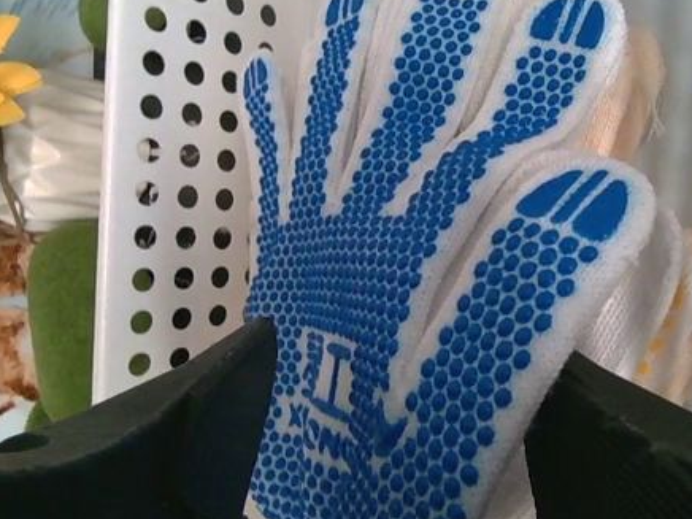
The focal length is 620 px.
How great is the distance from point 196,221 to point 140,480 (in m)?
0.17

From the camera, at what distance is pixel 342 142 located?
0.18 meters

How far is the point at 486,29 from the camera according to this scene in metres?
0.16

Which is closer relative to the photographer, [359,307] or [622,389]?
[622,389]

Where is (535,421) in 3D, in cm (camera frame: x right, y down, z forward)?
(3.8, 3.2, 12.1)

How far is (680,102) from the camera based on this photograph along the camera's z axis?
0.548 ft

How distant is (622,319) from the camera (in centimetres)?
15.1

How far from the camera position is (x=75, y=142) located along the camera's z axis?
0.32 meters

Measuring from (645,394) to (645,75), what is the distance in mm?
110

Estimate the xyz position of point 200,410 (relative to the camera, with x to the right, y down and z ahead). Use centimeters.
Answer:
(-2.2, 2.3, 9.7)

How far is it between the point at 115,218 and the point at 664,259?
169 mm

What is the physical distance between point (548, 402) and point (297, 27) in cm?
19.9

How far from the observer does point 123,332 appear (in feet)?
0.72

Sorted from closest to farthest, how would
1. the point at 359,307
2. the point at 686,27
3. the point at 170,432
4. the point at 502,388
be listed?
the point at 170,432, the point at 502,388, the point at 359,307, the point at 686,27

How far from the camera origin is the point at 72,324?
0.30 m

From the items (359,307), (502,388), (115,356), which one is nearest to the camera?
(502,388)

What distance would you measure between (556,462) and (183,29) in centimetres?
19.1

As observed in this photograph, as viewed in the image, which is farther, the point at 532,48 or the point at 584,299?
the point at 532,48

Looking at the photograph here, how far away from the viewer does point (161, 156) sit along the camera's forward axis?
0.22 m

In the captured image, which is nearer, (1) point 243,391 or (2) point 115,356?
(1) point 243,391

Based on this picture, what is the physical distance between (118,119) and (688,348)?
0.19m

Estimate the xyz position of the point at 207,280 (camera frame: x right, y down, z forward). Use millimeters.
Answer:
(-52, 8, 240)

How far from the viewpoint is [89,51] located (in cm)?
41.2
